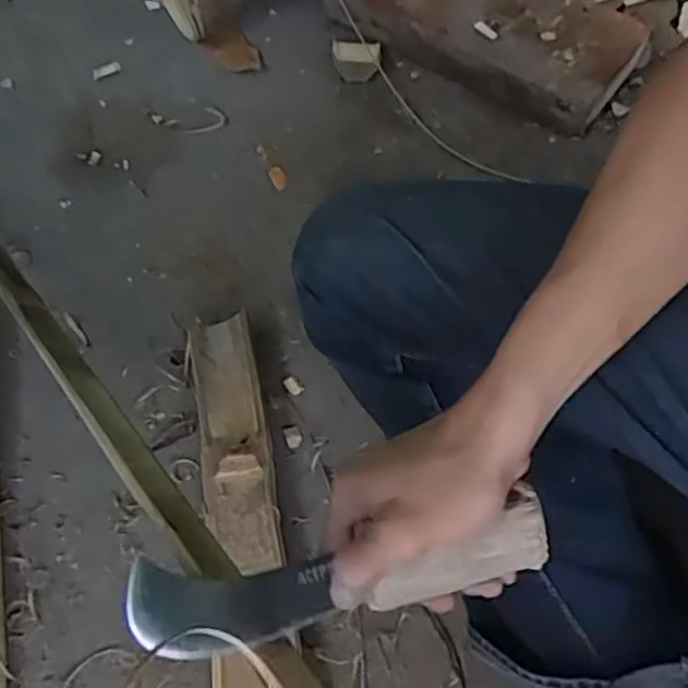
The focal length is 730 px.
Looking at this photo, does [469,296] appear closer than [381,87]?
Yes

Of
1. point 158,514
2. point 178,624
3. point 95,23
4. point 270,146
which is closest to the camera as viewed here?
point 178,624

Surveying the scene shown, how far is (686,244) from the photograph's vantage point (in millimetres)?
374

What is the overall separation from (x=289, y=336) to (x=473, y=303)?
0.806 ft

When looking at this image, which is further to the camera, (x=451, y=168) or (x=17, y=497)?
(x=451, y=168)

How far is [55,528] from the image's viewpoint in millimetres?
607

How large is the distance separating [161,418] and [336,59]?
42.4cm

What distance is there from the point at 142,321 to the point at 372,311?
302mm

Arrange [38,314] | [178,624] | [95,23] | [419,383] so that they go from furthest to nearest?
1. [95,23]
2. [38,314]
3. [419,383]
4. [178,624]

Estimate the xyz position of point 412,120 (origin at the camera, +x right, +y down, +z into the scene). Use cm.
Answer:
(7.2, -23.6, 76.2)

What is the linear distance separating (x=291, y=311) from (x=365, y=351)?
0.639 ft

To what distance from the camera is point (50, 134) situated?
0.791m

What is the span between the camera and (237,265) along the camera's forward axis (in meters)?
0.695

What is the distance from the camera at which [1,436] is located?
2.113ft

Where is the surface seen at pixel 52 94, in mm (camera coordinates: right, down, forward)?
(-333, -285, 823)

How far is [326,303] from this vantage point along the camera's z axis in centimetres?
49.2

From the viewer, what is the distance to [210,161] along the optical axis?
0.757 meters

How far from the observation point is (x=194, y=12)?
759 mm

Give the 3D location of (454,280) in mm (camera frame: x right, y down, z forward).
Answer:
(69, -40, 453)

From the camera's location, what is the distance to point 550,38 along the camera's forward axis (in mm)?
706

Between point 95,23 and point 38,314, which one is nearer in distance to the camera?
point 38,314

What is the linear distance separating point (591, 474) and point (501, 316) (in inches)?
4.77

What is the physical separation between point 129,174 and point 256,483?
376 mm
